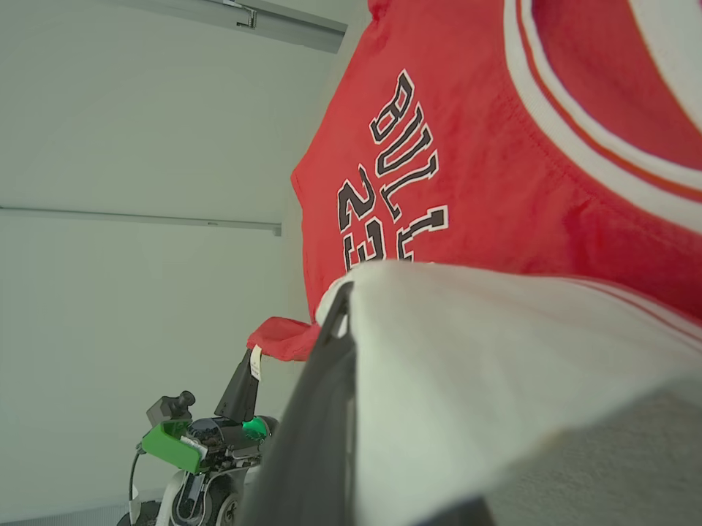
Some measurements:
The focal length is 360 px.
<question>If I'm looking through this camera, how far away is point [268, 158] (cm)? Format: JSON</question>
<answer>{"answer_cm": 105.9}</answer>
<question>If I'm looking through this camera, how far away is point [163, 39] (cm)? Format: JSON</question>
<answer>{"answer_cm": 67.6}</answer>
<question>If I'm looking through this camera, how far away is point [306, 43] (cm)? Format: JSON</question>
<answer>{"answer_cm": 73.6}</answer>
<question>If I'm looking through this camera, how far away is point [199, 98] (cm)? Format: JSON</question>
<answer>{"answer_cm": 81.8}</answer>
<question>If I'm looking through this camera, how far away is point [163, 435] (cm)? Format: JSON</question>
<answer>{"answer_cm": 31.8}</answer>
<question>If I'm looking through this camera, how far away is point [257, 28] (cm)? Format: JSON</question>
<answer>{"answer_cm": 69.0}</answer>
